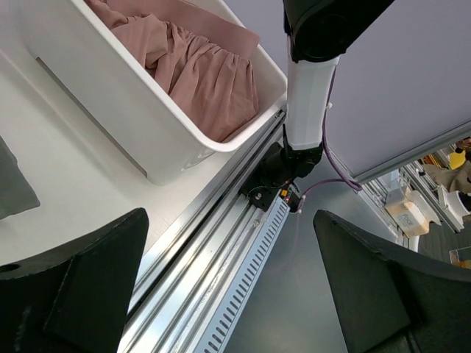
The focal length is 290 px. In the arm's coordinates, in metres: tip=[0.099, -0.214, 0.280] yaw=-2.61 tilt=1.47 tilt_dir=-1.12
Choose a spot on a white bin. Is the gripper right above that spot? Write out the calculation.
White bin: at (64, 34)
Where the gripper would land: (94, 297)
Gap right in the image ≈ -0.132 m
Gap up in the image ≈ 0.261 m
Image right, in the arm's axes = (cos(yaw), sin(yaw)) = (cos(-2.61), sin(-2.61)) = (-0.862, -0.507)
Image up, in the arm's axes = (-sin(yaw), cos(yaw)) = (0.507, -0.862)
Move = gap right * image right + gap up * image up = -0.132 * (-0.862, -0.507) + 0.261 * (0.507, -0.862) = (0.246, -0.158) m
Target = tip + move = (0.099, -0.214) + (0.246, -0.158) = (0.345, -0.372) m
Distance to move = sqrt(0.246^2 + (-0.158)^2) = 0.292 m
Lined up (within 0.02 m)? 0.292 >= 0.02, so no
